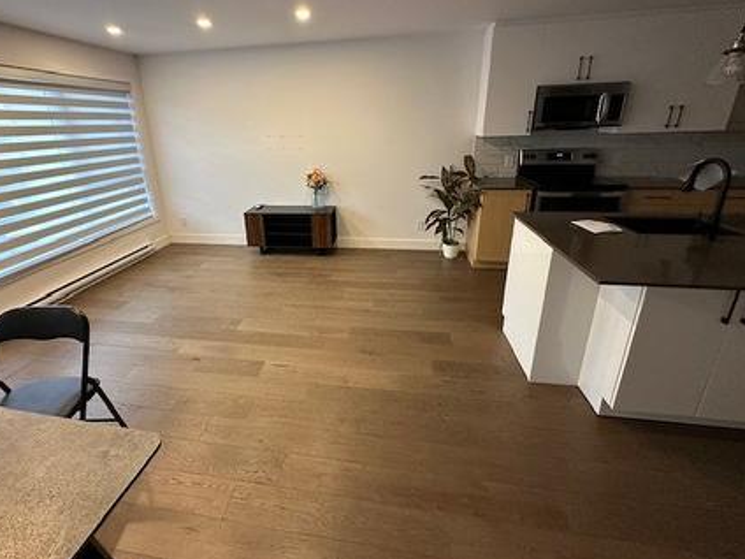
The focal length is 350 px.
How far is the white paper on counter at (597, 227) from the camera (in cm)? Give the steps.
Endpoints: (571, 223), (623, 230)
Actual size ≈ 31.5 cm
Size in the image = sqrt((623 - 571)^2 + (230 - 223)^2) = 52 px
Distance = focal length * actual size / size in the image = 350 * 31.5 / 52 = 212.0 cm
